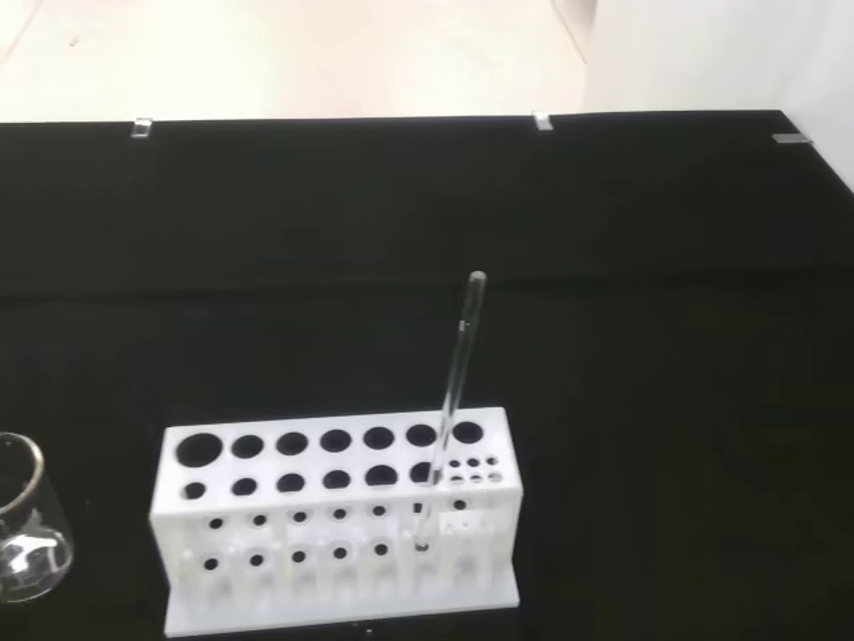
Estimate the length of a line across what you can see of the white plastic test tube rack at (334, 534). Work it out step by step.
Actual size ≈ 22.9 cm
Edge pixels: (153, 533), (519, 505)
Apparent size = √((519 − 153)² + (533 − 505)²) = 367 px
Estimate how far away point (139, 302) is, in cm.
77.2
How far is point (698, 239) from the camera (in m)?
0.890
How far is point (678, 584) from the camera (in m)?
0.572
